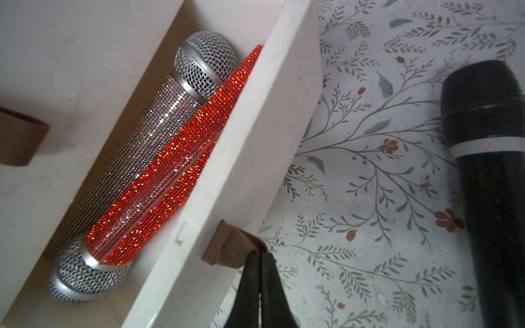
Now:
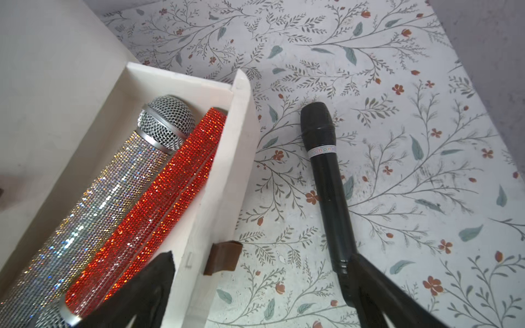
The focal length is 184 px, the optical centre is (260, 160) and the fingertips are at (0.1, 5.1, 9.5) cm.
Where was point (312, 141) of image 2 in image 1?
[467, 130]
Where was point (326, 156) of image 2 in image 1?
[503, 158]
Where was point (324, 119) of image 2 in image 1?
[504, 91]
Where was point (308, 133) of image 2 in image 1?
[459, 115]
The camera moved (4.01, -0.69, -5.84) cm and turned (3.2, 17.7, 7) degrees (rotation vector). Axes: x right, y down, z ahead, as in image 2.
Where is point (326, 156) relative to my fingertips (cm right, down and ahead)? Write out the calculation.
In image 1: (503, 158)
Lens distortion: small
Without the rotation = (503, 158) rotated by (-3.2, -17.7, -7) degrees = (389, 149)
Shift in x = 389 − 326 = 63 px
Pixels from centre = 389 − 260 = 129 px
Depth = (focal length × move right − pixels from centre × move ahead) / shift = (184 × 4.01 − 129 × (-5.84)) / 63 = (737.84 − (-753.36)) / 63 = 1491.2 / 63 = 23.7 cm
Right of the camera = (x − centre x) × depth / focal length = (326 − 260) × 23.7 / 184 = 8.5 cm
Down from the camera = (y − centre y) × depth / focal length = (156 − 160) × 23.7 / 184 = -0.5 cm
From the fingertips = (right, down, depth) − fingertips = (8.5, -0.5, 23.7) − (0.1, 5.1, 9.5) = (8.4, -5.6, 14.2) cm
Is that point where the fingertips would close? no
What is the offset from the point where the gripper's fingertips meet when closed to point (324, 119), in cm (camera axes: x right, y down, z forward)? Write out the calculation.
In image 1: (504, 91)
Lens distortion: small
Without the rotation = (504, 91) rotated by (-3.2, -17.7, -7) degrees = (382, 100)
Shift in x = 382 − 324 = 58 px
Pixels from centre = 382 − 260 = 122 px
Depth = (focal length × move right − pixels from centre × move ahead) / shift = (184 × 4.01 − 122 × (-5.84)) / 58 = (737.84 − (-712.48)) / 58 = 1450.32 / 58 = 25.0 cm
Right of the camera ≈ 8.7 cm
Down from the camera ≈ -5.2 cm
From the fingertips = (right, down, depth) − fingertips = (8.7, -5.2, 25.0) − (0.1, 5.1, 9.5) = (8.6, -10.3, 15.5) cm
Is that point where the fingertips would close? no
